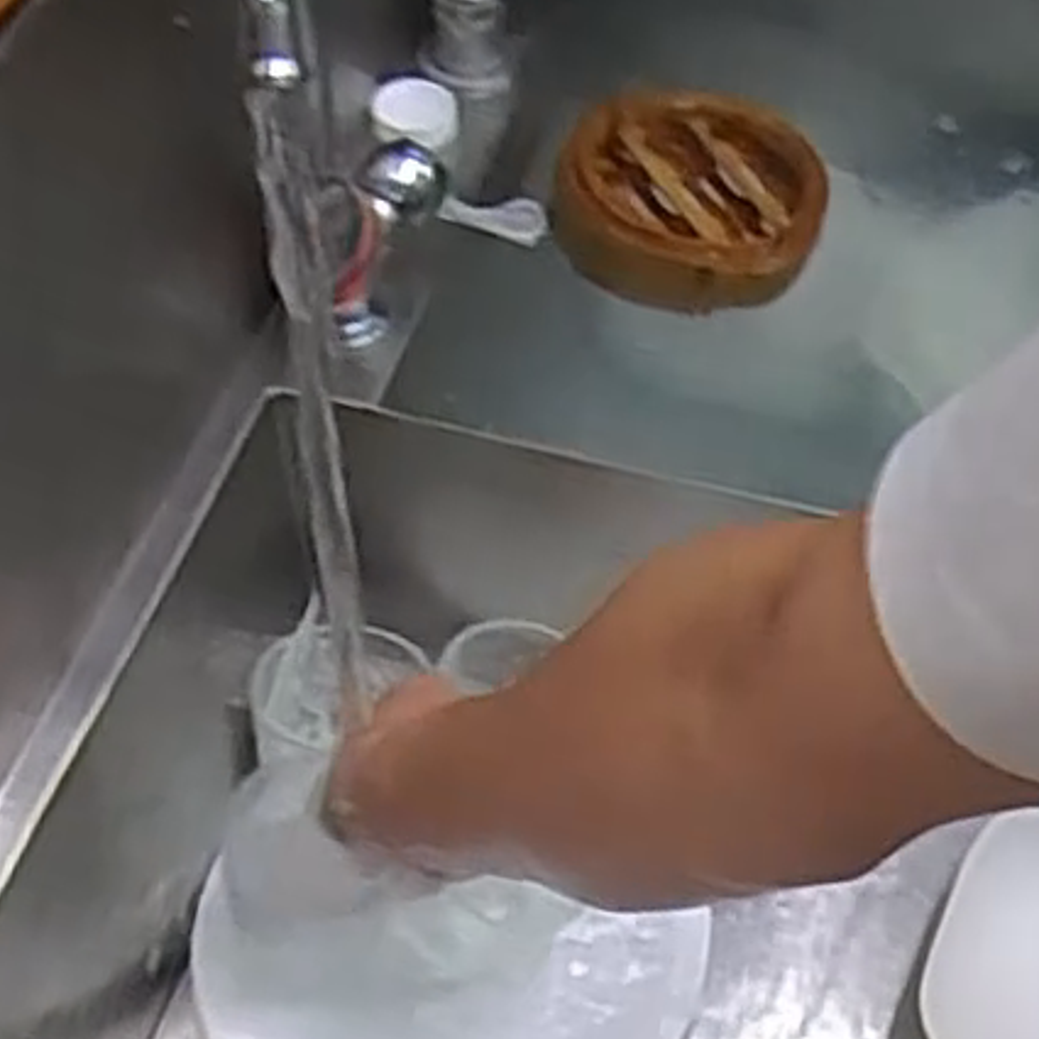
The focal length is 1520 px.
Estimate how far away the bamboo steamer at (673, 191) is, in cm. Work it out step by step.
Edges: (550, 203), (828, 203)
True size ≈ 15.0 cm
Size in pixels = 828 − 550 = 278 px
Depth = focal length × true size / size in pixels = 1520 × 15.0 / 278 = 82.0 cm
